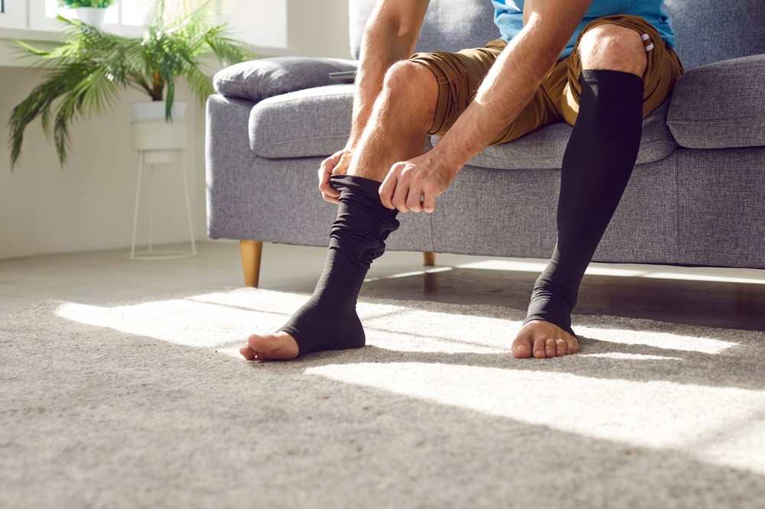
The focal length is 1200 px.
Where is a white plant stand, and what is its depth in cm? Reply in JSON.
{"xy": [154, 154], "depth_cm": 394.6}
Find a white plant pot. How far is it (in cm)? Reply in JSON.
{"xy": [158, 131], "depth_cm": 389.9}
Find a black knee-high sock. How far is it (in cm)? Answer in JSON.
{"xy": [589, 185], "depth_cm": 205.0}
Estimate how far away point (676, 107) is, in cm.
227.7
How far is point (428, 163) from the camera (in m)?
1.998
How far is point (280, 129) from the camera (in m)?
2.829
